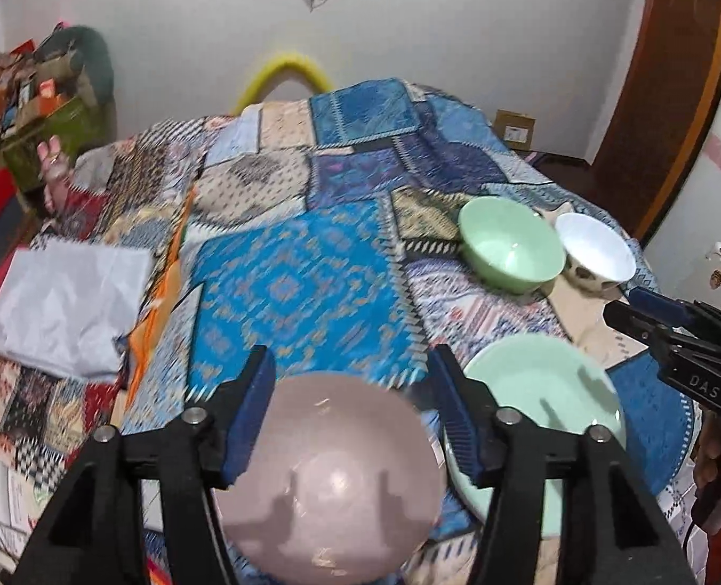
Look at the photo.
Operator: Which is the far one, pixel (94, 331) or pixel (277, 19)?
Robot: Pixel (277, 19).
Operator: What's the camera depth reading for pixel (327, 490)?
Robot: About 21.9 cm.
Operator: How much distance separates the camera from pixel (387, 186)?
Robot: About 49.9 cm.
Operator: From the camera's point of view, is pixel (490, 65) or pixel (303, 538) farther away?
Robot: Pixel (490, 65).
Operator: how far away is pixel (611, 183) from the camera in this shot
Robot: About 169.9 cm.
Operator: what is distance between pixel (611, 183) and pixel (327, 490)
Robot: About 248.0 cm.
